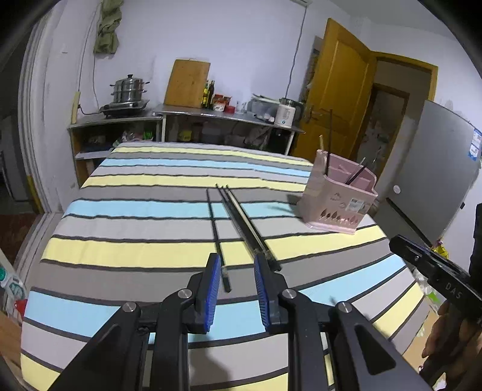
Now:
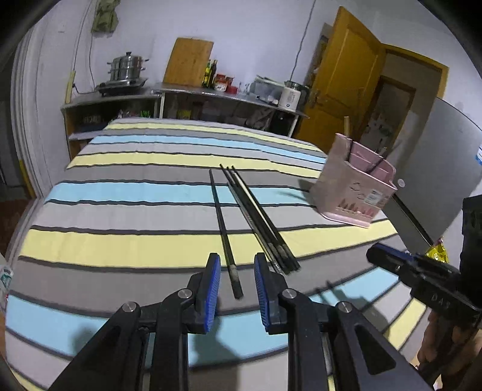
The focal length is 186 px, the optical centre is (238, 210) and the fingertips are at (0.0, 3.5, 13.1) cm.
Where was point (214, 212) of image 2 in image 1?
[210, 225]
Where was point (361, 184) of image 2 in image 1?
[340, 194]
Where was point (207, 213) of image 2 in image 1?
[203, 225]
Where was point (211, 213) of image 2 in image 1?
[207, 226]
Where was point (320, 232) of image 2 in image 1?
[304, 239]
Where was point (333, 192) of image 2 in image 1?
[316, 204]
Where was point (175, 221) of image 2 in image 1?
[177, 232]
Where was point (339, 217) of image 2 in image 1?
[323, 226]
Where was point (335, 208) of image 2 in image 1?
[318, 218]
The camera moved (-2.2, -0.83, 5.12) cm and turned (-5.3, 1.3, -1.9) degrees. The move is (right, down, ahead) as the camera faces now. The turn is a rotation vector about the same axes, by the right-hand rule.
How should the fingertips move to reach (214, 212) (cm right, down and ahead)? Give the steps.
In image 1: (210, 225)
Lens distortion: small
Without the rotation = (210, 225) rotated by (5.3, -1.3, 1.9) degrees = (206, 207)
Parallax in x = 206 - 214 = -8 px, too small to triangulate
Estimated depth ≈ 25.7 cm
Right of the camera = (x - centre x) * depth / focal length = (214 - 238) * 25.7 / 186 = -3.3 cm
Down from the camera = (y - centre y) * depth / focal length = (212 - 210) * 25.7 / 186 = 0.3 cm
Offset = (right, down, depth) - fingertips = (-3.3, 0.3, 25.7) - (0.0, 3.5, 13.1) = (-3.3, -3.2, 12.6) cm
If I closed now, would that point be between the fingertips? no
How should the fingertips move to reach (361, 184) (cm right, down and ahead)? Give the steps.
In image 1: (340, 194)
Lens distortion: too large to triangulate
Estimated depth ≈ 26.7 cm
Right of the camera ≈ 21.3 cm
Down from the camera ≈ -4.4 cm
Offset = (right, down, depth) - fingertips = (21.3, -4.4, 26.7) - (0.0, 3.5, 13.1) = (21.3, -7.9, 13.6) cm
If I closed now, would that point be between the fingertips? no
